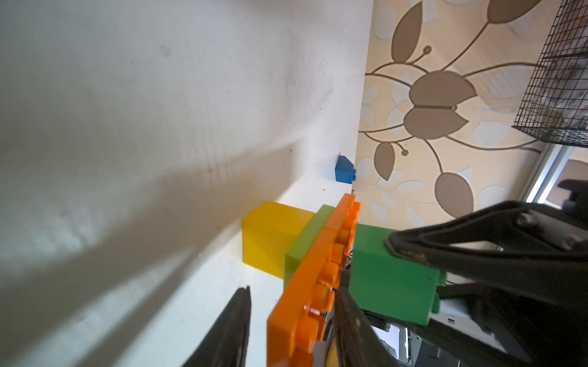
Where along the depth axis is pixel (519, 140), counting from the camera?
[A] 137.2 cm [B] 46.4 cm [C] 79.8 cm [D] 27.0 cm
B
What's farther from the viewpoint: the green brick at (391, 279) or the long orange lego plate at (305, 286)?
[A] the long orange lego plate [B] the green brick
B
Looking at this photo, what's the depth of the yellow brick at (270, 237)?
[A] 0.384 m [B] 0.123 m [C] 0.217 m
B
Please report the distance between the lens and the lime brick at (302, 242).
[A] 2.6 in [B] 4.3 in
B
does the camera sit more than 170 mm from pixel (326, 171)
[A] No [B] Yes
B
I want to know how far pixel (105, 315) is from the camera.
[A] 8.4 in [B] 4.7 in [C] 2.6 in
C
